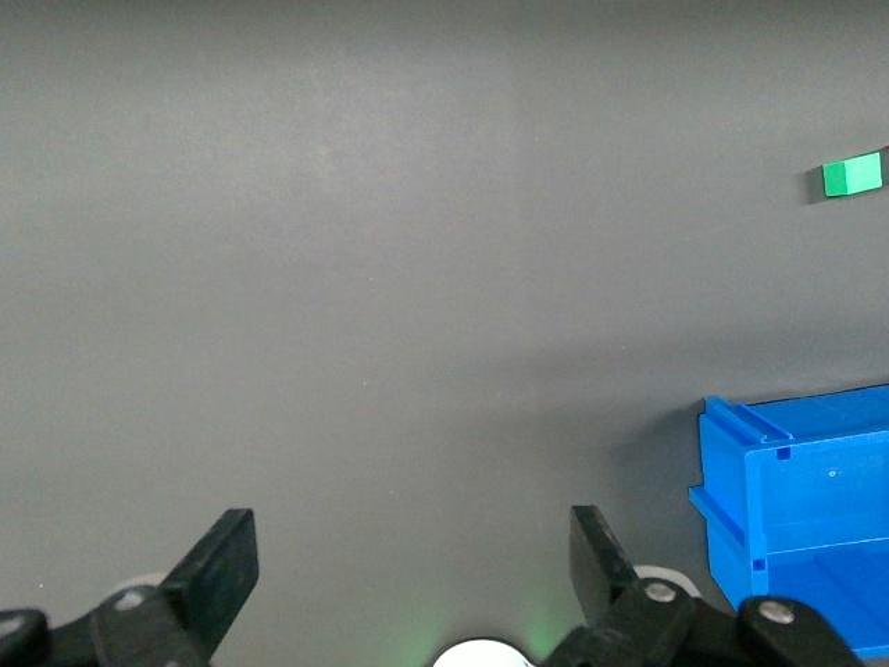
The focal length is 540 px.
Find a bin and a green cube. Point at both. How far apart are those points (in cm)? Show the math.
Bin: pixel (779, 488), depth ≈ 65.8 cm
Green cube: pixel (852, 175), depth ≈ 55.8 cm
Offset in the image plane ≈ 35.5 cm
Depth offset = 65.8 - 55.8 = 10.0 cm
Straight-line distance = √(offset in the image plane² + depth offset²) = √(35.5² + 10.0²) = 36.9 cm
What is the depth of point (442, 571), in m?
0.691
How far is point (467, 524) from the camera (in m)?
0.677
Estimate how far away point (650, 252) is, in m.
0.605
